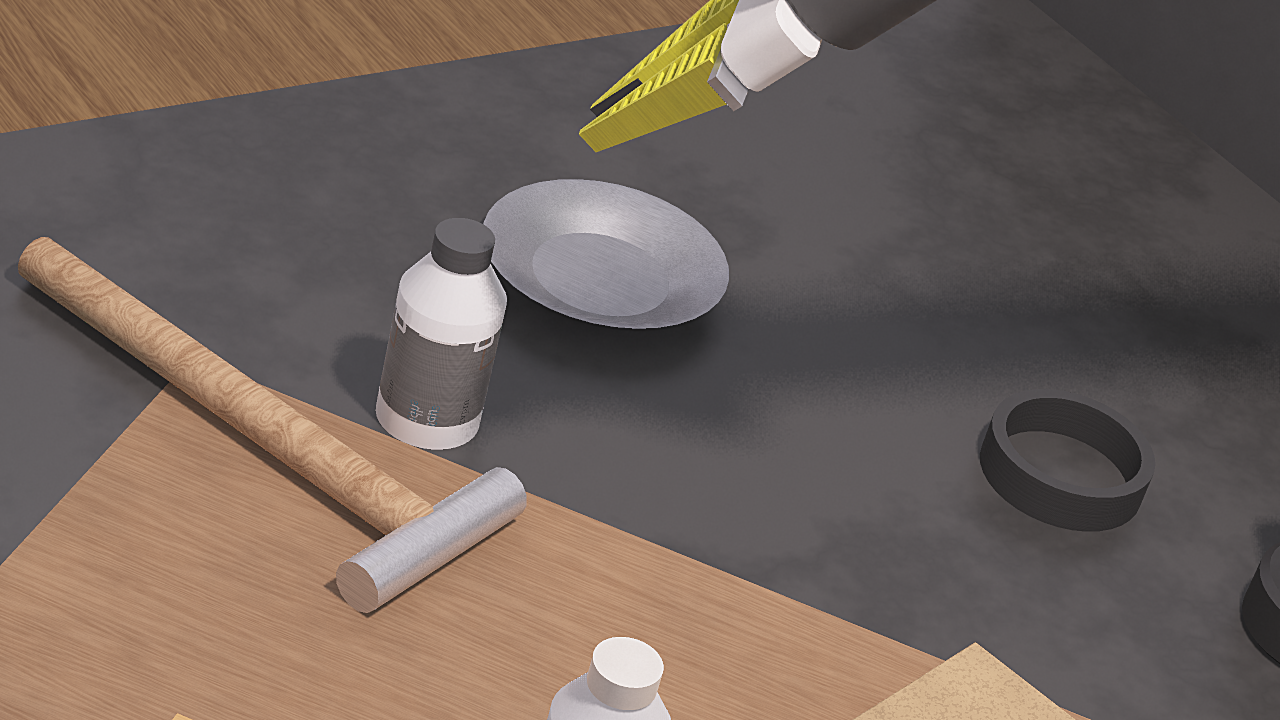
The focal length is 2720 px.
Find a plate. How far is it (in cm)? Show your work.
Location: (606, 253)
Edges: (485, 220), (726, 286)
Span in pixels = √((726 − 485)² + (286 − 220)²) = 250 px
Physical span ≈ 14.0 cm
Distance from the camera = focal length × physical span ÷ span in pixels = 2720 × 14.0 ÷ 250 = 152.3 cm
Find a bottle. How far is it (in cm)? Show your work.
Location: (443, 340)
Edges: (420, 447), (468, 219)
Span in pixels = √((468 − 420)² + (447 − 219)²) = 233 px
Physical span ≈ 12.3 cm
Distance from the camera = focal length × physical span ÷ span in pixels = 2720 × 12.3 ÷ 233 = 143.6 cm
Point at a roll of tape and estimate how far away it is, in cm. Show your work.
Location: (1053, 492)
Edges: (987, 431), (1146, 489)
Span in pixels = √((1146 − 987)² + (489 − 431)²) = 169 px
Physical span ≈ 9.0 cm
Distance from the camera = focal length × physical span ÷ span in pixels = 2720 × 9.0 ÷ 169 = 144.9 cm
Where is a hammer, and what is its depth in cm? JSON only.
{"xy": [289, 437], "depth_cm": 134.0}
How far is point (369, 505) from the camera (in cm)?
131.8
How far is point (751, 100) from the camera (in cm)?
173.5
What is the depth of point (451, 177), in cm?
159.2
